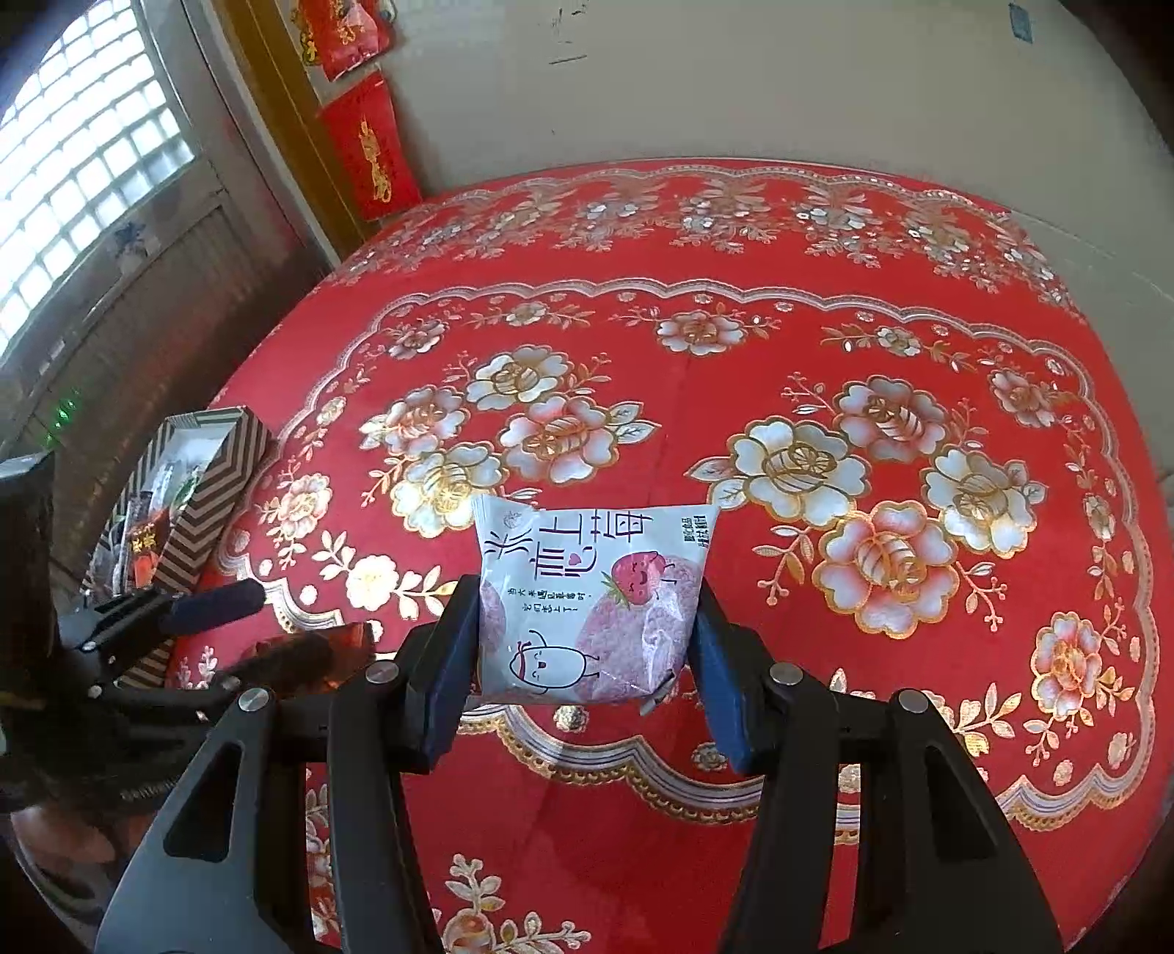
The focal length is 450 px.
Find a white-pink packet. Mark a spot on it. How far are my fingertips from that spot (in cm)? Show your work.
Where the fingertips would meet: pixel (585, 605), depth ≈ 12.9 cm
White-pink packet: pixel (588, 597), depth ≈ 10.6 cm
Ahead = object depth - fingertip depth = 10.6 - 12.9 = -2.3 cm
Right of the fingertips ≈ 0.1 cm
Down from the fingertips ≈ -0.8 cm
Straight-line distance = √(ahead² + right² + down²) = √((-2.3)² + 0.1² + (-0.8)²) = 2.4 cm
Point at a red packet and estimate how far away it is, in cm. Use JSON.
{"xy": [360, 120], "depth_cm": 49.2}
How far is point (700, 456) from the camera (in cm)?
19.0
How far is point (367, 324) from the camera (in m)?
0.353
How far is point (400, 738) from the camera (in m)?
0.061
